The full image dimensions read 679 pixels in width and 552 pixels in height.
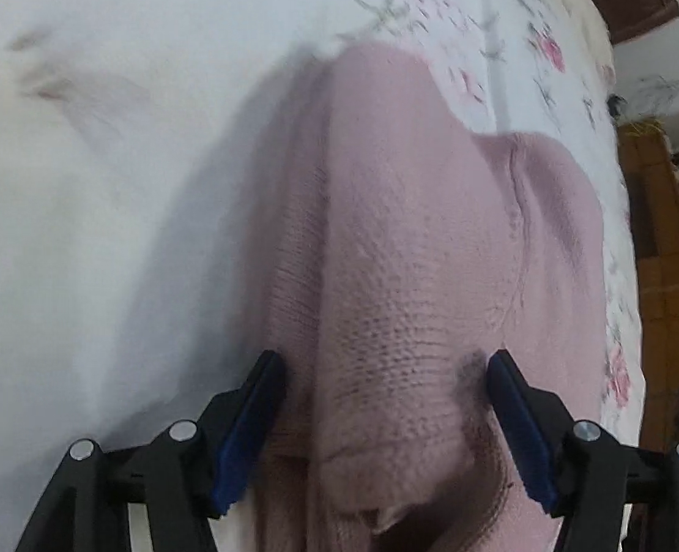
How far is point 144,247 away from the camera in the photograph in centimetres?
8.8

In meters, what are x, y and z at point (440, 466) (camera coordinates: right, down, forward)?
(0.023, 0.047, 0.082)

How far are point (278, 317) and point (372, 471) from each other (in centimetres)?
5.2

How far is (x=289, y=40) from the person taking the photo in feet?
0.421

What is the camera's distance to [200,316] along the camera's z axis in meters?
0.097

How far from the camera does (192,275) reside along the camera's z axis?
3.81 inches

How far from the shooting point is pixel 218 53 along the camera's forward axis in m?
0.106

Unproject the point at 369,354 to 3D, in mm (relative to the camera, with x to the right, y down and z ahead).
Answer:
(7, 19, 90)

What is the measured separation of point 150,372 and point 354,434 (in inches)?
2.08

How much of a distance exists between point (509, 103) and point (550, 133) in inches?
4.69

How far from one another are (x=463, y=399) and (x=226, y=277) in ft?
0.242

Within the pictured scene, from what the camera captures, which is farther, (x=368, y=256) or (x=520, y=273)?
(x=520, y=273)

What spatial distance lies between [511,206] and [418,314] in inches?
4.13

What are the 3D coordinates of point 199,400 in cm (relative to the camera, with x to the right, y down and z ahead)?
(-3.8, 3.3, 9.3)

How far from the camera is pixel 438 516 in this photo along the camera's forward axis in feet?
0.301

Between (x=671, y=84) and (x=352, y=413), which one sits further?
(x=671, y=84)

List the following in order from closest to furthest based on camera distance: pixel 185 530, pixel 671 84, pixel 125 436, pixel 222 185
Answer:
pixel 185 530 → pixel 125 436 → pixel 222 185 → pixel 671 84

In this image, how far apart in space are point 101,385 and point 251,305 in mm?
50

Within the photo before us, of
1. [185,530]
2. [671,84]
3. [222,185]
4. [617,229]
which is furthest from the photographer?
[671,84]

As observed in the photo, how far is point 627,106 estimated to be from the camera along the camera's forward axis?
149.5 centimetres

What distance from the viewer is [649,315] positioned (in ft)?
4.275

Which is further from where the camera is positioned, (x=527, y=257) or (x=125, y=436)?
(x=527, y=257)

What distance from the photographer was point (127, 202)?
3.36 inches
